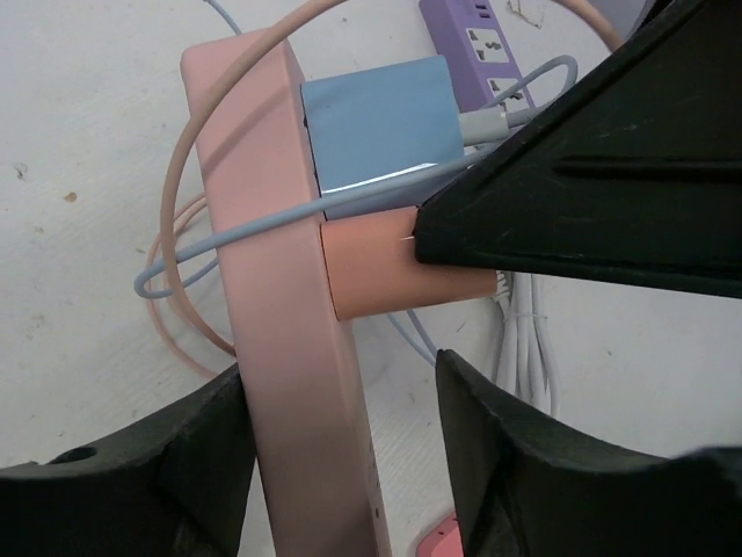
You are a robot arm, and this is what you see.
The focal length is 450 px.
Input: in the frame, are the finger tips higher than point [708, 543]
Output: yes
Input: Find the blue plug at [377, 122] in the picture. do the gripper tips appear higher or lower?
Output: lower
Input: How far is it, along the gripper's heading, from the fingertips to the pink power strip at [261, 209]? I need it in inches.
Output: approximately 0.3 inches
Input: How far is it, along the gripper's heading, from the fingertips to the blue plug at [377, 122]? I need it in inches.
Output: approximately 1.3 inches
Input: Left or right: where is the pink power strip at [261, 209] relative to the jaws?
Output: left
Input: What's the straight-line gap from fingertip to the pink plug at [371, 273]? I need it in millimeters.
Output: approximately 45 millimeters
